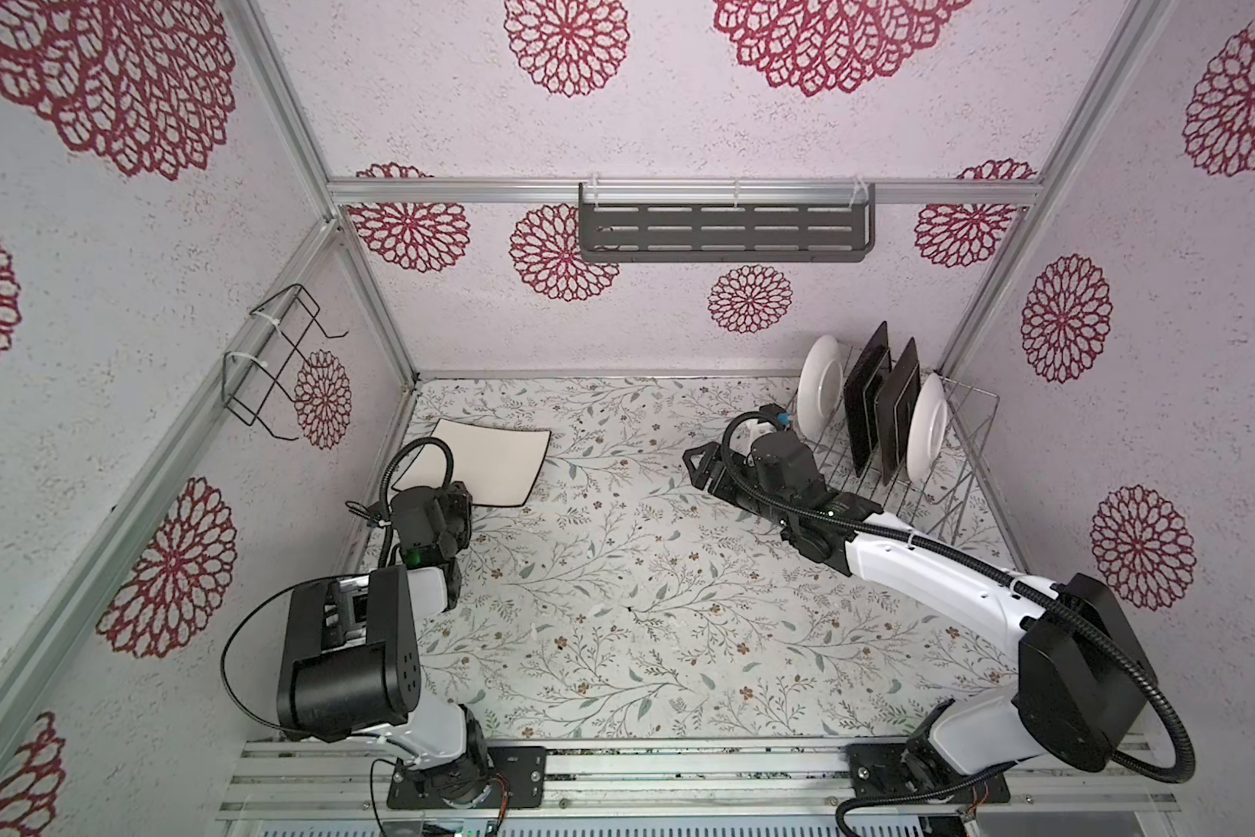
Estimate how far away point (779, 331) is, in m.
1.207
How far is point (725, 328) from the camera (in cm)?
120.8
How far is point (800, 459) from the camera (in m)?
0.626
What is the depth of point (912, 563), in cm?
53.8
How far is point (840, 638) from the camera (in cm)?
88.1
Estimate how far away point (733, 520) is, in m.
1.011
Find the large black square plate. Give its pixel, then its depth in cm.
(870, 368), 98.0 cm
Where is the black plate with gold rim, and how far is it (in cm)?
(894, 402), 93.2 cm
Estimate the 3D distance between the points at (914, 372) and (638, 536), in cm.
55.9
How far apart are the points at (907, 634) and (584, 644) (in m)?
0.503
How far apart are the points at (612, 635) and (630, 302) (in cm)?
63.3
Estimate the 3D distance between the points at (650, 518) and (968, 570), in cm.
58.6
